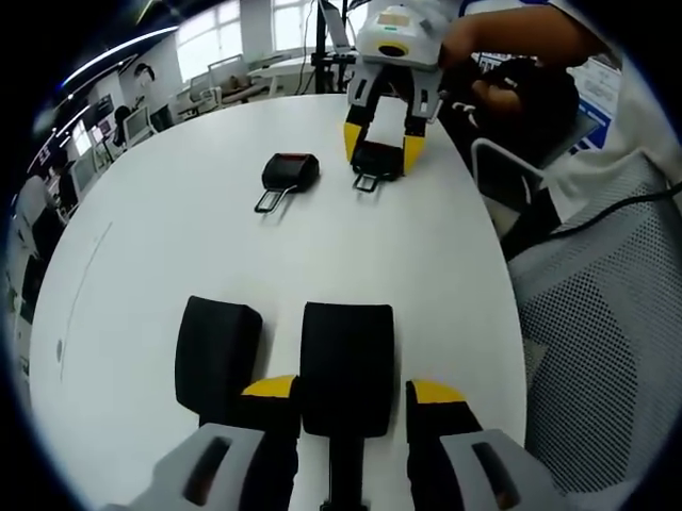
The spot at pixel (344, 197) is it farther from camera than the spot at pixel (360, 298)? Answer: yes
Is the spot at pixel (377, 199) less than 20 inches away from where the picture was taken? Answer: yes
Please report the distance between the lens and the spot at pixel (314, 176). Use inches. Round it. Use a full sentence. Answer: The scene depth at the spot at pixel (314, 176) is 9 inches.
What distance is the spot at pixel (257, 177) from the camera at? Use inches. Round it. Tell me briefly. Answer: The spot at pixel (257, 177) sits 9 inches from the camera.
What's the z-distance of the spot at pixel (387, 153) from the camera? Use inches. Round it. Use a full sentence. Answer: In camera coordinates, the spot at pixel (387, 153) has a depth of 9 inches.
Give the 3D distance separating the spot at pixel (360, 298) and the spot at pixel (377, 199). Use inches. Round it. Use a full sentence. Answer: The Euclidean distance from the spot at pixel (360, 298) to the spot at pixel (377, 199) measures 4 inches.
